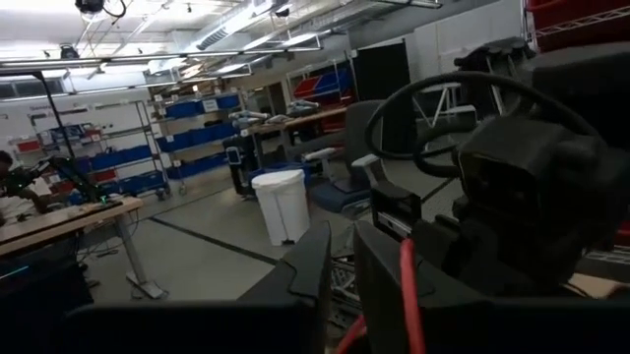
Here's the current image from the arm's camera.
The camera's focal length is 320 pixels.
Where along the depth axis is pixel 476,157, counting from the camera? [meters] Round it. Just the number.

0.16

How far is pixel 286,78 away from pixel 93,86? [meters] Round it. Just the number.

3.14

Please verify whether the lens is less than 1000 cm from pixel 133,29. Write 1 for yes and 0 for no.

1

